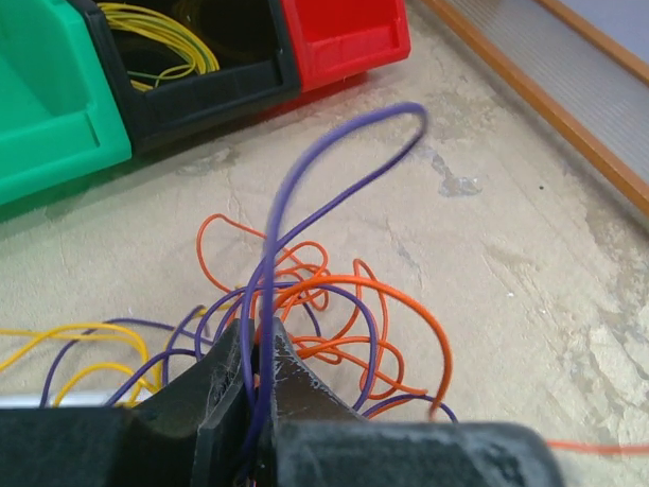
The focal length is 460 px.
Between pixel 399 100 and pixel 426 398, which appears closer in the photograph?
pixel 426 398

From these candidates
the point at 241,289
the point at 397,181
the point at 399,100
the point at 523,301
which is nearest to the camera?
the point at 241,289

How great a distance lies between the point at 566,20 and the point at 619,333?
409mm

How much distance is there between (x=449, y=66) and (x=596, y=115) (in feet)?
0.428

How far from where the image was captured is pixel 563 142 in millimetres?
393

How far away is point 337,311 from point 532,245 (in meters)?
0.147

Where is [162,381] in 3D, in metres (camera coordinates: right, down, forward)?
(-0.067, 0.057, 0.183)

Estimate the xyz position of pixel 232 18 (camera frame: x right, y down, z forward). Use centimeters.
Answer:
(-6.3, -15.1, 30.4)

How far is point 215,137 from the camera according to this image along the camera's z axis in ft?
0.955

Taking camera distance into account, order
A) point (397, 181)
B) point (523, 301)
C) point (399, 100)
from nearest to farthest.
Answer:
1. point (523, 301)
2. point (397, 181)
3. point (399, 100)

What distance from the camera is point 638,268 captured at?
1.026 feet

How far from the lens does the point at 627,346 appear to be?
26.6cm

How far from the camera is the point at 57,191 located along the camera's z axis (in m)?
0.232

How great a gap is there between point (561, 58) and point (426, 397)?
409 mm

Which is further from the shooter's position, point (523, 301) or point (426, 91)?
point (426, 91)

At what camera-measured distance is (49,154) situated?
0.199m

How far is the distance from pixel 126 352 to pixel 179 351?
2.3 centimetres

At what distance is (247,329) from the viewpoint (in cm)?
12.3

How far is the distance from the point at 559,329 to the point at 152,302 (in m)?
0.217

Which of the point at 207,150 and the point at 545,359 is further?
the point at 207,150

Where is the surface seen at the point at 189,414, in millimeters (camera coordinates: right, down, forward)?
(-22, 27, 70)

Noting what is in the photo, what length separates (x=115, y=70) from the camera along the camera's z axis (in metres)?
0.214

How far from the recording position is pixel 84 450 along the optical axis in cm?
3.0
